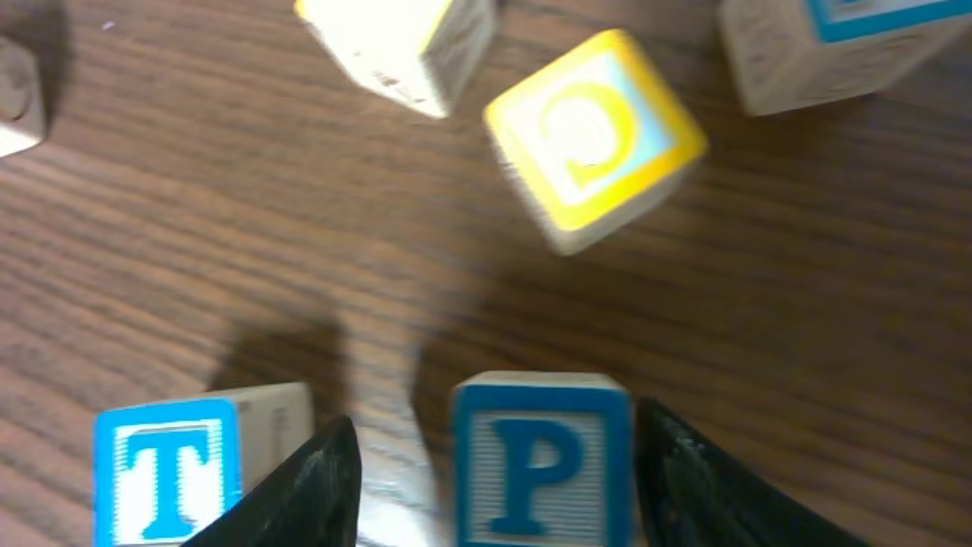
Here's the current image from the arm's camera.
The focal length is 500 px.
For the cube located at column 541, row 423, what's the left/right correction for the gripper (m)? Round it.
right: 0.01m
